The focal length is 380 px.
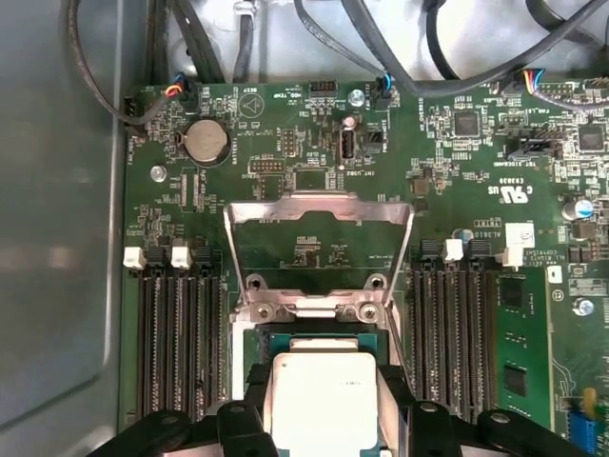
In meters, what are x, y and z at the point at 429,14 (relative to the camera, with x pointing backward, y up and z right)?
(-0.188, 0.110, 0.064)

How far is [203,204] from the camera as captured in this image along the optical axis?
0.18 m

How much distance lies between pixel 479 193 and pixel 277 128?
0.10 meters

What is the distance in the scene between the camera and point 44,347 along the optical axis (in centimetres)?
12.8

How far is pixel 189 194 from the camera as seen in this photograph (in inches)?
7.00

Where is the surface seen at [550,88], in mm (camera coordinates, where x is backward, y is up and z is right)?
(-178, 69, 118)

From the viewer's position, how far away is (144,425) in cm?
10.1

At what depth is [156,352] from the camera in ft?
0.56

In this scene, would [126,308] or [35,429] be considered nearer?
[35,429]

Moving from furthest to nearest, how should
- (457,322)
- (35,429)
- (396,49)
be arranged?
(396,49)
(457,322)
(35,429)

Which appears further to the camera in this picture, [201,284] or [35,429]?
[201,284]

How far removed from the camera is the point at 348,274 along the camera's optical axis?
0.567ft

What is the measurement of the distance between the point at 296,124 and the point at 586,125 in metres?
0.14

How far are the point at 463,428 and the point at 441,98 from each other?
0.14 meters

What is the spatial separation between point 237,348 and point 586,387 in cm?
15.6

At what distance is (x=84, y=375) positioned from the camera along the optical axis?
14.9cm

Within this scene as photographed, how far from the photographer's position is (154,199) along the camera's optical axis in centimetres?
17.8

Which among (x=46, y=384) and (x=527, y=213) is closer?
(x=46, y=384)

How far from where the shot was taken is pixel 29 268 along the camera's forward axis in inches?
4.80

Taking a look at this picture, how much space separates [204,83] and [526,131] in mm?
160

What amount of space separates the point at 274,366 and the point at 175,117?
0.405 ft

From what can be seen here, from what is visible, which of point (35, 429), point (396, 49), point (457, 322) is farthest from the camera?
point (396, 49)

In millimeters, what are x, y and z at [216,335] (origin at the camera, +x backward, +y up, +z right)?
(-170, -46, -39)
